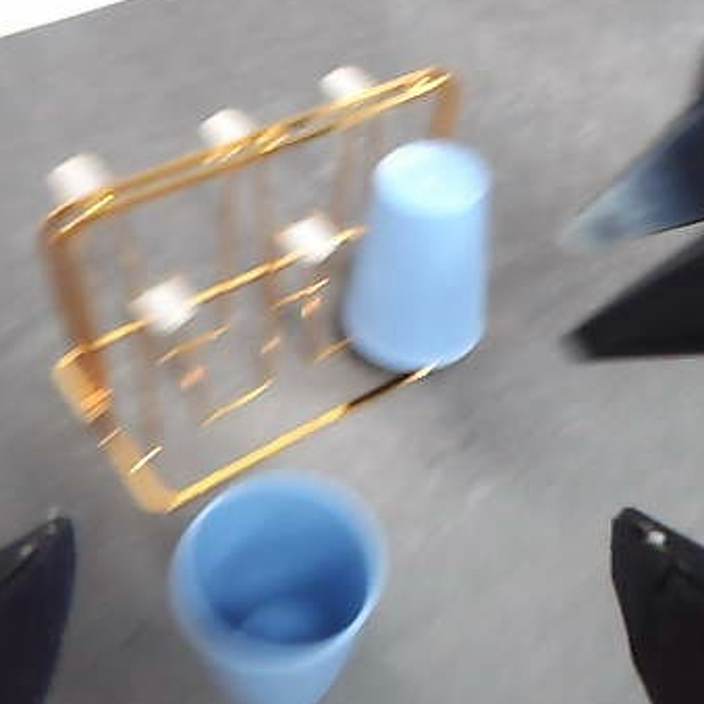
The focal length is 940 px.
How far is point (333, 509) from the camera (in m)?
0.407
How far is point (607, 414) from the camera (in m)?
0.585
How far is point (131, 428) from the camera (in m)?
0.559
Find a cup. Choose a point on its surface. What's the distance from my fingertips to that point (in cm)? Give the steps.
Where the fingertips would meet: pixel (345, 544), depth: about 13.3 cm
Cup: pixel (277, 572), depth: about 45.1 cm
Forward = object depth - fingertip depth = 45.1 - 13.3 = 31.8 cm
Right of the fingertips: about -3.3 cm
Down from the fingertips: about 7.8 cm
Distance = sqrt(forward^2 + right^2 + down^2) = sqrt(31.8^2 + (-3.3)^2 + 7.8^2) = 32.9 cm
